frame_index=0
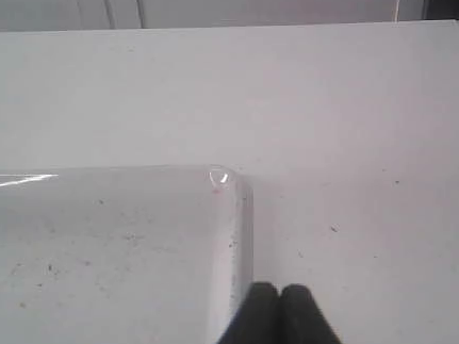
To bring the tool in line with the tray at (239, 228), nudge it left.
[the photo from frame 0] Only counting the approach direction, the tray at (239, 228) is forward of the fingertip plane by 233 mm.
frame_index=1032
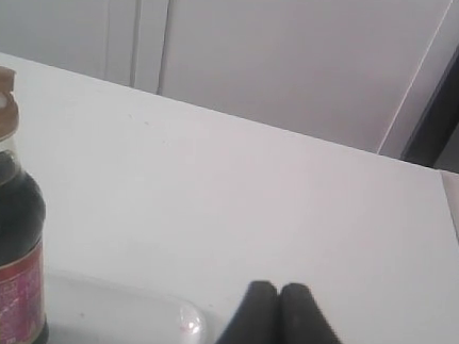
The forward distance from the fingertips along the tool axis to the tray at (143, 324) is 290 mm.
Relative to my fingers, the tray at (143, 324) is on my left.
